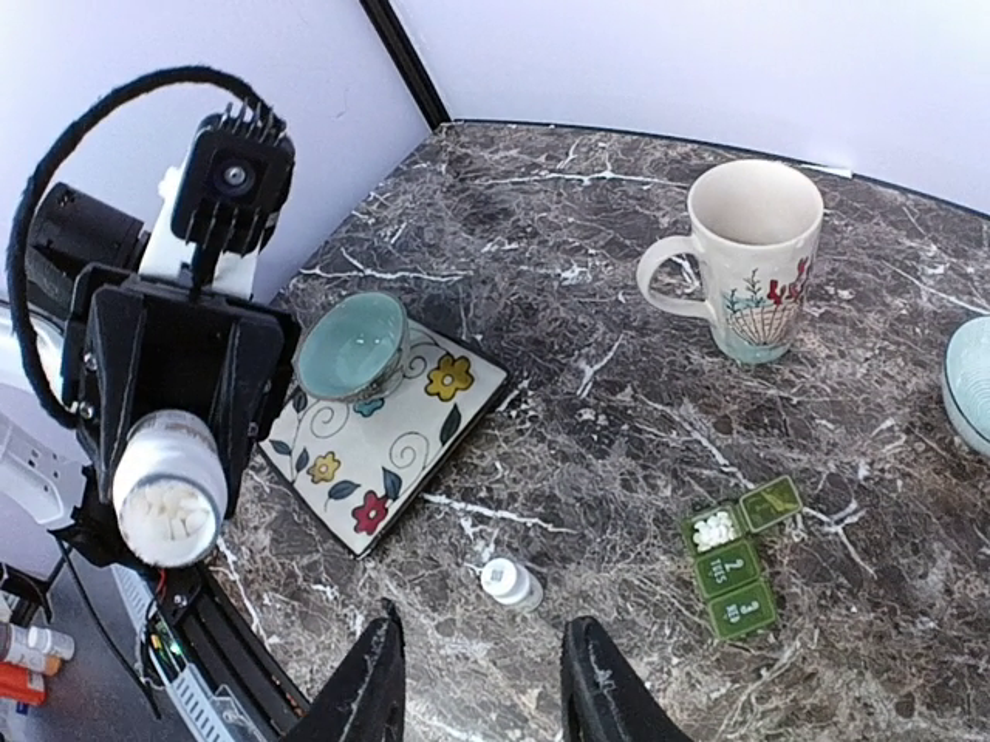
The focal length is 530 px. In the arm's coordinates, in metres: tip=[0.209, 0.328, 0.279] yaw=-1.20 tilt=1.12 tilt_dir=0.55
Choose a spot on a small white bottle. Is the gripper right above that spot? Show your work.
Small white bottle: at (511, 583)
Going straight down, the gripper lands at: (631, 683)
Error right in the image ≈ -0.064 m
Error up in the image ≈ 0.069 m
Image right, in the arm's axes = (cos(yaw), sin(yaw)) = (cos(-1.20), sin(-1.20)) = (0.362, -0.932)
Image up, in the arm's axes = (-sin(yaw), cos(yaw)) = (0.932, 0.362)
Move = error right · image right + error up · image up = -0.064 · (0.362, -0.932) + 0.069 · (0.932, 0.362) = (0.041, 0.085) m
New position = tip + move = (0.209, 0.328) + (0.041, 0.085) = (0.250, 0.413) m
Distance to move = √(0.041² + 0.085²) = 0.094 m
Lined up (within 0.02 m)? 0.094 ≥ 0.02, so no
